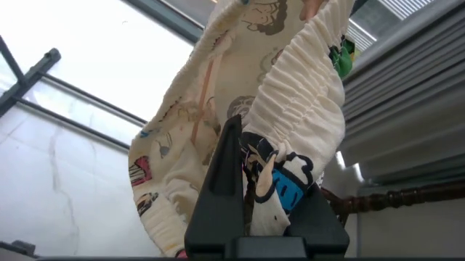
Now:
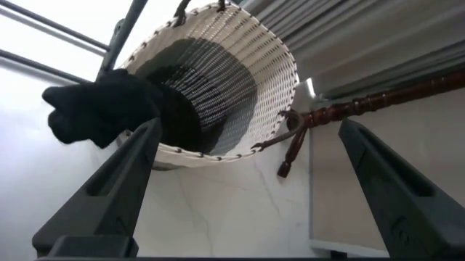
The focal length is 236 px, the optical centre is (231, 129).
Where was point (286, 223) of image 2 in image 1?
out of view
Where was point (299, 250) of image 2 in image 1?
out of view
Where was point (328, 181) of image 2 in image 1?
out of view
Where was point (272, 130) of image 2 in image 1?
hidden
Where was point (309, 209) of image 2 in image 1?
out of view
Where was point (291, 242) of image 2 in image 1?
out of view
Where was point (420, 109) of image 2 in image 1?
out of view
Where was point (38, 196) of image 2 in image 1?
[142, 251]
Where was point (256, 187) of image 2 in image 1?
out of view
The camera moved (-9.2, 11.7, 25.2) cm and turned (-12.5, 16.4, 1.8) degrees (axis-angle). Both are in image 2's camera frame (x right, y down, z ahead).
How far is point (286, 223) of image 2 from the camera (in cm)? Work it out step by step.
Same point in image 1: out of view, so can't triangulate
Estimated depth ≈ 107.4 cm
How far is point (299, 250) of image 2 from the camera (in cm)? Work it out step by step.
Same point in image 1: out of view, so can't triangulate
Estimated depth ≈ 109.1 cm
